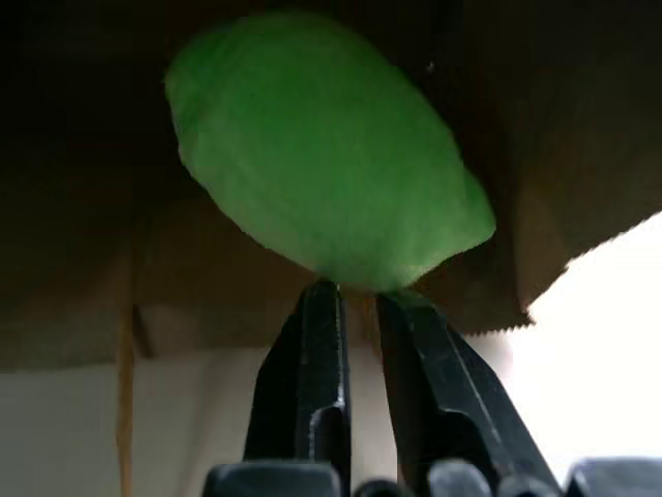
distance from camera to the bright green plush toy at [322, 145]? Around 8.9 cm.
What's the z-distance of point [237, 476] from the camera? The camera is 5.0 cm from point [237, 476].
Depth of point [284, 34] from the viewer? Approximately 9.5 cm.
How far back from the lens is point [219, 93]? Looks like 9.0 cm.
